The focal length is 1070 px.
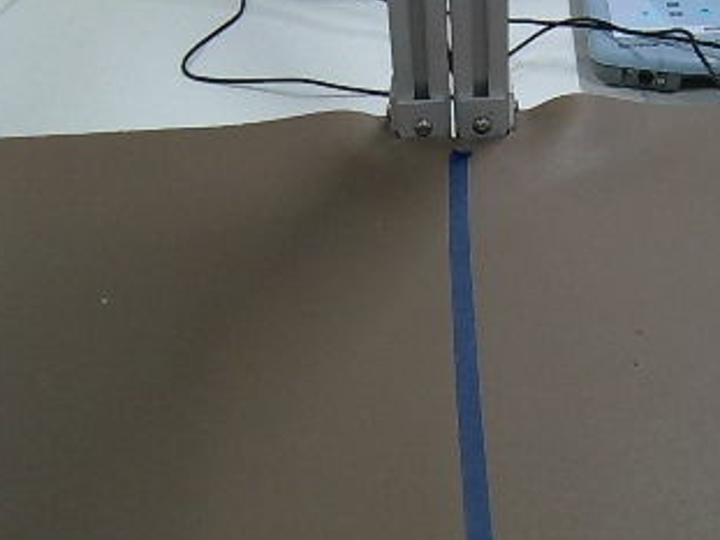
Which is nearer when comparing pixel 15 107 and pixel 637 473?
pixel 637 473

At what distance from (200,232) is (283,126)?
0.103 meters

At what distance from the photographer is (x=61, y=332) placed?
511 mm

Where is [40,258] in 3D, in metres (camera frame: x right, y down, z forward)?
(-0.159, -0.005, 0.558)

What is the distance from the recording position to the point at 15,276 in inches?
21.57

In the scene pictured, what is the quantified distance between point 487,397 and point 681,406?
8.2 cm

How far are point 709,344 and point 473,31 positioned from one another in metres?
0.212

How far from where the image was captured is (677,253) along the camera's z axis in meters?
0.511

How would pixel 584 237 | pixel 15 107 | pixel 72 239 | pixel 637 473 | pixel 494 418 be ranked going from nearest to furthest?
pixel 637 473
pixel 494 418
pixel 584 237
pixel 72 239
pixel 15 107

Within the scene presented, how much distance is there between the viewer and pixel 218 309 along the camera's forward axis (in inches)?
20.14

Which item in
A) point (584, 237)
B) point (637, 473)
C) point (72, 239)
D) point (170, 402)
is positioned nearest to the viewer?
point (637, 473)

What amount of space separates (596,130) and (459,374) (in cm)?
20.5

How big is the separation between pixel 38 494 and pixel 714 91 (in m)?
0.608

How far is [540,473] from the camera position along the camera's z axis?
413 mm

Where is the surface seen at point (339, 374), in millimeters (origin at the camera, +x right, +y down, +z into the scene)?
(-9, 46, 469)

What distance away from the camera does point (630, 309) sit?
484mm

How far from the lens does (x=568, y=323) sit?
0.480m

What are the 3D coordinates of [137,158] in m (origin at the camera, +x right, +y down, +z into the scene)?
(-0.123, -0.061, 0.623)

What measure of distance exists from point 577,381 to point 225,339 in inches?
6.33

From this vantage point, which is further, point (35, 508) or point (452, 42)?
point (452, 42)

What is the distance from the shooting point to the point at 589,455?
0.418 metres

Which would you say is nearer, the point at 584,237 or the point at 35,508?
the point at 35,508

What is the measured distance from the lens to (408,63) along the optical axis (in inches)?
22.84
